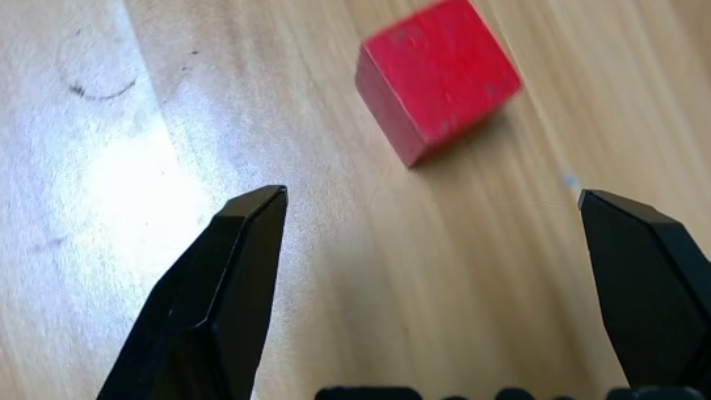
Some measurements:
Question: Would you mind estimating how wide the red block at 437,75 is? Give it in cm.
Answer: Just about 5.2 centimeters.

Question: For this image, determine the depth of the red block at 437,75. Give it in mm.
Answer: Looks like 165 millimeters.

